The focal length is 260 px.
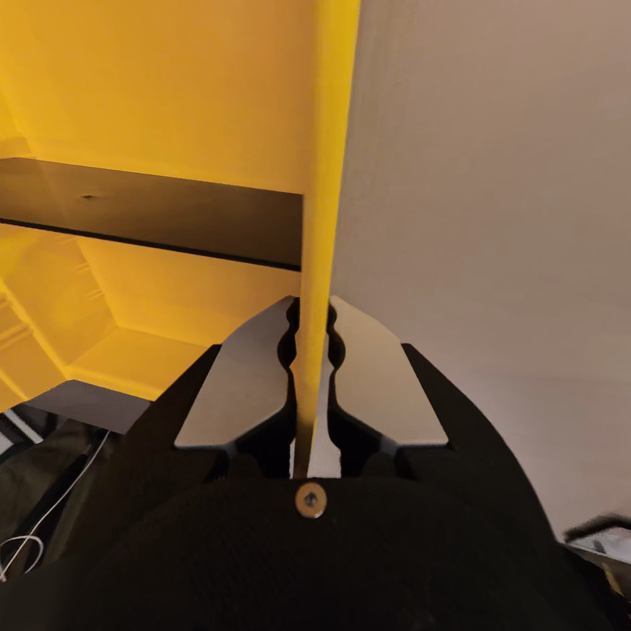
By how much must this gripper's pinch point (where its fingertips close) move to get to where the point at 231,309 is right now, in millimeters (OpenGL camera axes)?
(-58, -3, -43)

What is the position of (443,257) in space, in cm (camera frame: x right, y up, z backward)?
(6.7, 3.0, -13.8)

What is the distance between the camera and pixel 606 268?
0.122 meters

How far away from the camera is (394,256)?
0.143 m

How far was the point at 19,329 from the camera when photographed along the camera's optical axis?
0.171m

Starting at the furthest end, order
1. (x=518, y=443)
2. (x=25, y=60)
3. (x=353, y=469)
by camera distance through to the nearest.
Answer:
1. (x=353, y=469)
2. (x=518, y=443)
3. (x=25, y=60)

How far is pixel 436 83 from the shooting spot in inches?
3.97

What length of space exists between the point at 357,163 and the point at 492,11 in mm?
61

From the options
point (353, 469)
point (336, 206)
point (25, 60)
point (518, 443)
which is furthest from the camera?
point (353, 469)

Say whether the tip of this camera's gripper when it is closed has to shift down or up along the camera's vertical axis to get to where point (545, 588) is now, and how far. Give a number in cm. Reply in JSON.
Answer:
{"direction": "down", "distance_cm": 5.1}

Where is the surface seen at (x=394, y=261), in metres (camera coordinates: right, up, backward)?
(0.043, 0.030, -0.145)

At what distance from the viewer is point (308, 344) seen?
8.2 centimetres

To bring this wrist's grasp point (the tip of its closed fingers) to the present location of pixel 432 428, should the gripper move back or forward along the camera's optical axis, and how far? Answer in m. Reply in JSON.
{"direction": "back", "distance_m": 0.078}

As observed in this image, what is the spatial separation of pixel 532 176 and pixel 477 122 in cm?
3.2

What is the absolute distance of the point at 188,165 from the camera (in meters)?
0.139

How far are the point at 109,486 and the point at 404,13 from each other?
0.164 m

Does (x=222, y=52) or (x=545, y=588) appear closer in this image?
(x=545, y=588)

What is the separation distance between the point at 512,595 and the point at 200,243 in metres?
0.115

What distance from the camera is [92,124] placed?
0.138 meters

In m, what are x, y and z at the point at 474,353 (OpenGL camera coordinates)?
(0.100, -0.024, -0.166)

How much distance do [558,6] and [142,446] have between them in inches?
6.96

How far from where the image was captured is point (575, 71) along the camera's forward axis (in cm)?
9.1

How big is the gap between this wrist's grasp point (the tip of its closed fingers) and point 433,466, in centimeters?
9.9

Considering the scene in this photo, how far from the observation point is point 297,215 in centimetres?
11.7

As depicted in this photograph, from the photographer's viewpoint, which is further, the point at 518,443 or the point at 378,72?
the point at 518,443

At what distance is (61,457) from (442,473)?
1.884 ft

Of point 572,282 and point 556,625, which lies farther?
point 572,282
